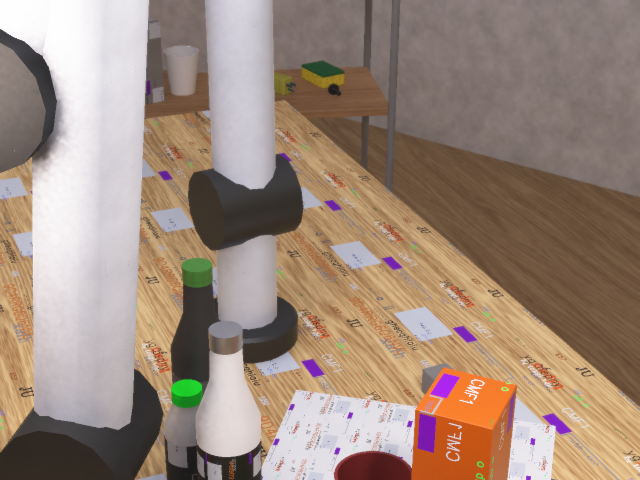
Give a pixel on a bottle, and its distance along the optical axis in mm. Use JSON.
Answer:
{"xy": [182, 431], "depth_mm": 1135}

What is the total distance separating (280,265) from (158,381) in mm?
323

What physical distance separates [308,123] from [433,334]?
0.755 meters

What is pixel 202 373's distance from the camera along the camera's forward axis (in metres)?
1.168

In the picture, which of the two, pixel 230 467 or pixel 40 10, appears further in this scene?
pixel 230 467

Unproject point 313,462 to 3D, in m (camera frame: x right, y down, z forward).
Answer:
(-0.007, 0.235, 1.244)

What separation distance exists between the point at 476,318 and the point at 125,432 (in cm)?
65.1

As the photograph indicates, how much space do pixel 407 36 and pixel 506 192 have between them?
24.94 inches

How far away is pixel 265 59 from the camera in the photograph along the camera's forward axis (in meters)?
1.288

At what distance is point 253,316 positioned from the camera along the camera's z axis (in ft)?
4.638

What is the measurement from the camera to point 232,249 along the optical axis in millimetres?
1374

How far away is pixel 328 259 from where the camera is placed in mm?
1661

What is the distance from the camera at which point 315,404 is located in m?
1.340

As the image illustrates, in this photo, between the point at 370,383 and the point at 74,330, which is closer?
the point at 74,330

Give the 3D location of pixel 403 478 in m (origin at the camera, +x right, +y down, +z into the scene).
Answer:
(0.077, 0.221, 1.091)

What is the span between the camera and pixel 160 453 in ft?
4.119

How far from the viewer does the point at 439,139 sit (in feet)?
12.463

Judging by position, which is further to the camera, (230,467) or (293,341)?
(293,341)
